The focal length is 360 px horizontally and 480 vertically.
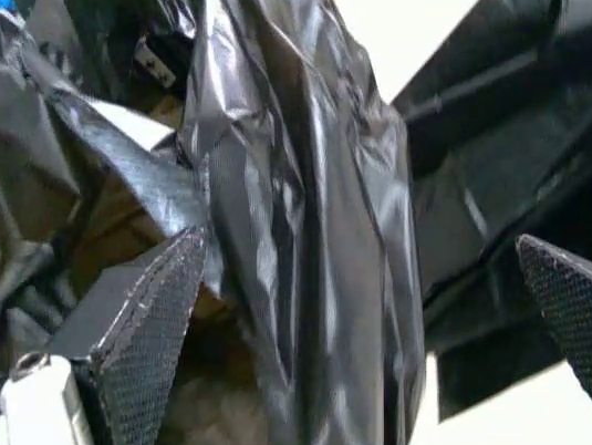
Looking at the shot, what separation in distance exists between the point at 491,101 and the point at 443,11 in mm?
126

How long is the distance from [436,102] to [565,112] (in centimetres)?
12.1

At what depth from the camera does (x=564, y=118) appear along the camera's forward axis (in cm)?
31.2

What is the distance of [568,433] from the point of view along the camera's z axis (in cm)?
33.0

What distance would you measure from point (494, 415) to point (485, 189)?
7.10 inches

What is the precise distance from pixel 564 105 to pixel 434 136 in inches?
4.74

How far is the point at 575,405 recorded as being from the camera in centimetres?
32.9

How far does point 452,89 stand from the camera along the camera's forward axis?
0.380m

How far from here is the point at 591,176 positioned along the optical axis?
0.984ft

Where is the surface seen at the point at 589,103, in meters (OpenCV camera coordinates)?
(0.256, -0.078, 0.301)

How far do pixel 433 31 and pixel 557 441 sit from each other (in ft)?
1.181

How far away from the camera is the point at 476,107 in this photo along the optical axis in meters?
0.363

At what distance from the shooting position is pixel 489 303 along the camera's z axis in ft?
1.141

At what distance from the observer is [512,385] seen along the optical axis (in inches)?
12.82

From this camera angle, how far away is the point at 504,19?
350 mm

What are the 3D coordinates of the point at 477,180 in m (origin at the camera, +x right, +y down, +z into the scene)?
(0.187, -0.032, 0.361)

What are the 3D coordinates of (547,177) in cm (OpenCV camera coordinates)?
(23.2, -3.1, 31.9)

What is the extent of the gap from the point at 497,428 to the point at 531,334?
97 mm
